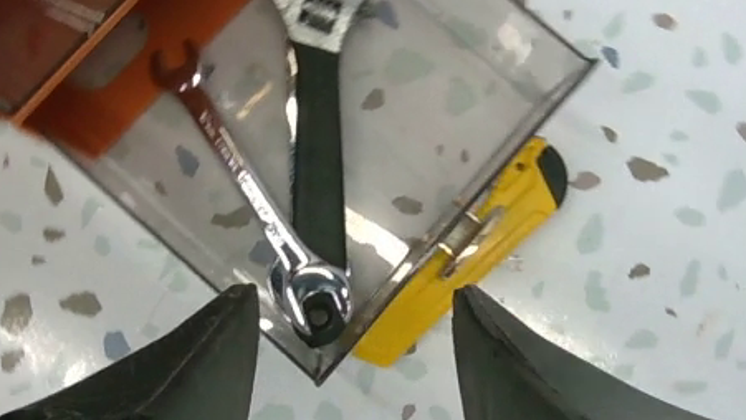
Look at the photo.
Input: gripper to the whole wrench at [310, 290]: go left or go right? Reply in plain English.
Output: That's left.
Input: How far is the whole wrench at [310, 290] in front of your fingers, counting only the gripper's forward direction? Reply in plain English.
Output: 0.073 meters or so.
